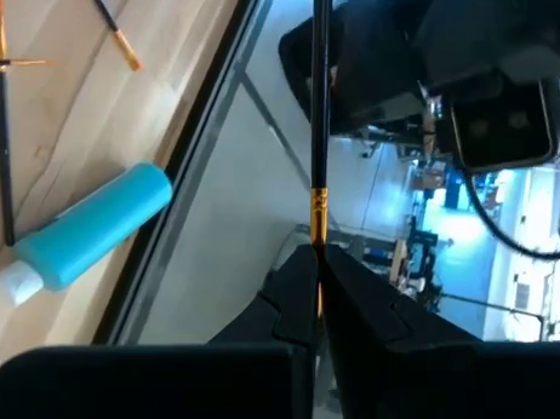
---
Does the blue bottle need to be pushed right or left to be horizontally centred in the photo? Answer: right
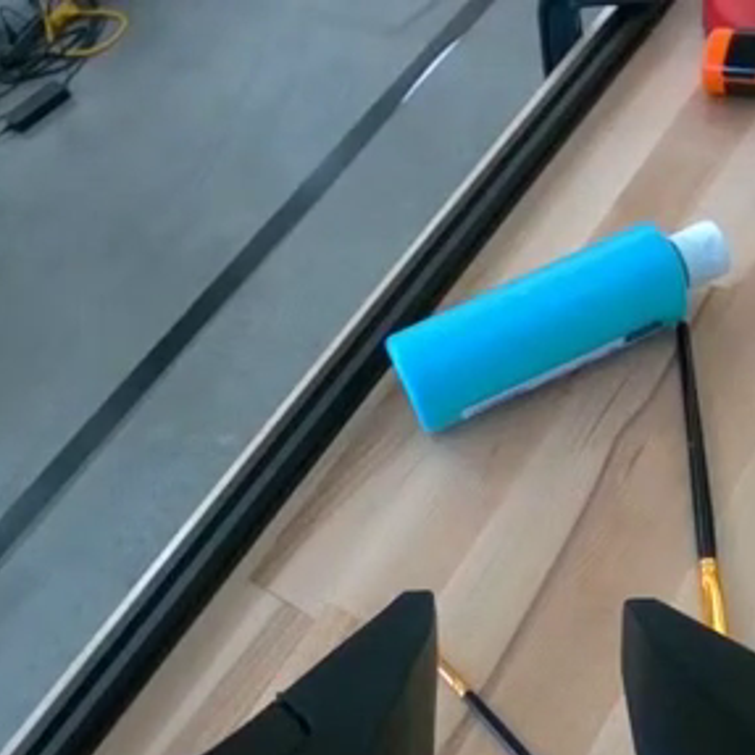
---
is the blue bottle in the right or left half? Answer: right
